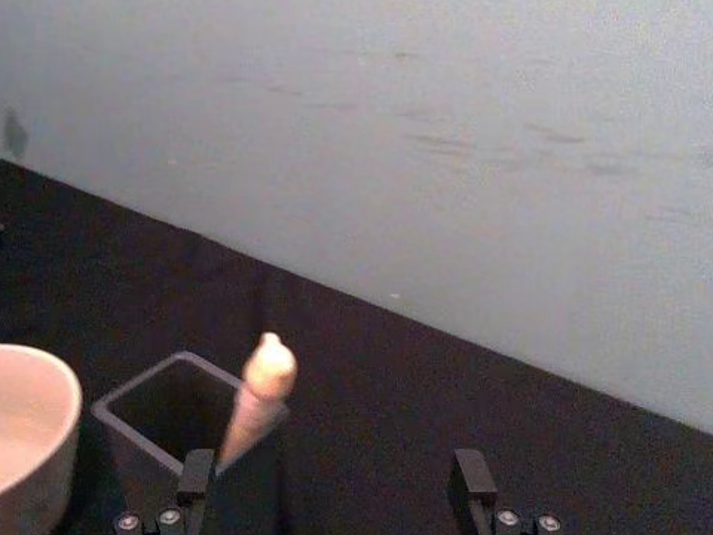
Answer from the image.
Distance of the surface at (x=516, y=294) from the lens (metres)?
0.470 metres
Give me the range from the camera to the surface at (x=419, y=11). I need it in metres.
0.427 metres
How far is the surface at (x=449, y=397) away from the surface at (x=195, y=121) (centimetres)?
37.3 centimetres
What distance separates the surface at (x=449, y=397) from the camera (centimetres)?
43.2 centimetres
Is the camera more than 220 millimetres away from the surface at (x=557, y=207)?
yes
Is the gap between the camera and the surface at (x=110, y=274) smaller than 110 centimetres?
yes
